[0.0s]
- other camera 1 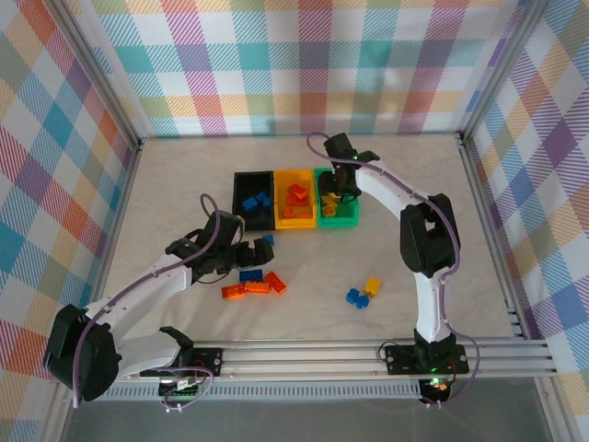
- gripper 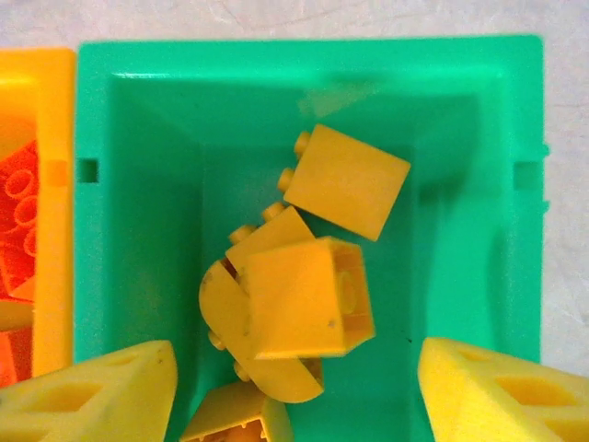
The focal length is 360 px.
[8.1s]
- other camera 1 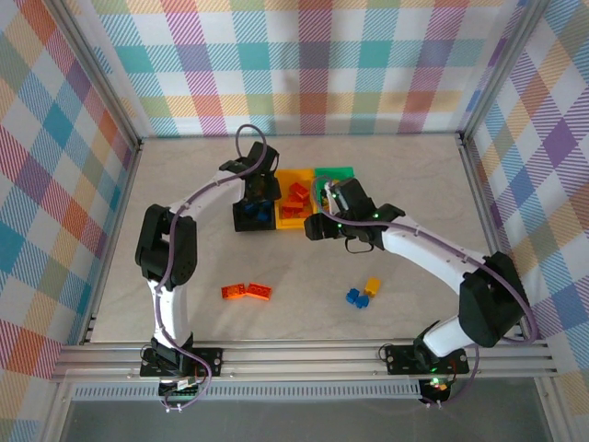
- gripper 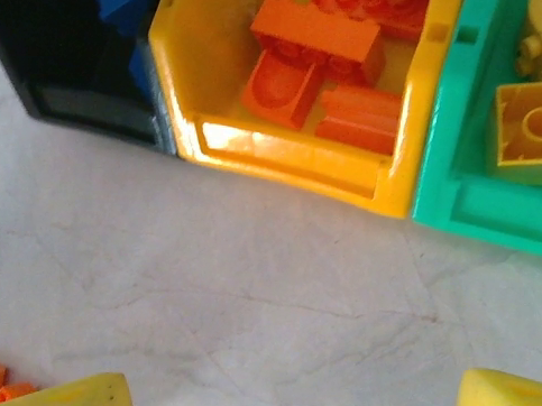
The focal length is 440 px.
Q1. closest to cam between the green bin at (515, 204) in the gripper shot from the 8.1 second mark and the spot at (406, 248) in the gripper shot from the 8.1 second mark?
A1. green bin at (515, 204) in the gripper shot from the 8.1 second mark

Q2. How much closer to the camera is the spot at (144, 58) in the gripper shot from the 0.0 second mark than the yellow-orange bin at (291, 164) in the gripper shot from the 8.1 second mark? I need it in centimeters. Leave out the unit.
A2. 11.2

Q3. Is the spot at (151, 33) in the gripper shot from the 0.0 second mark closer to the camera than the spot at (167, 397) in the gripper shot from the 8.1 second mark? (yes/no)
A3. yes

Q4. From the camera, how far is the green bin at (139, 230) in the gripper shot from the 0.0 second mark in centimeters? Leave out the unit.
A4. 11.0

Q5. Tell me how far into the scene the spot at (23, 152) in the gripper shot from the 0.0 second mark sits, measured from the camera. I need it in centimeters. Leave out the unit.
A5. 15.3

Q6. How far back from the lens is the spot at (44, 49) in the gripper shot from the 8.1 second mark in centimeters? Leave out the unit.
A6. 27.3

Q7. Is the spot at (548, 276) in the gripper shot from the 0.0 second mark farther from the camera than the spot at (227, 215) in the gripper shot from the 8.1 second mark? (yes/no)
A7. no

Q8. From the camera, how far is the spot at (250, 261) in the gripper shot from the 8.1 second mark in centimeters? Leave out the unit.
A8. 24.4

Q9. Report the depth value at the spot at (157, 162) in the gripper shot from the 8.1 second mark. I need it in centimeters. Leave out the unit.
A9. 28.1

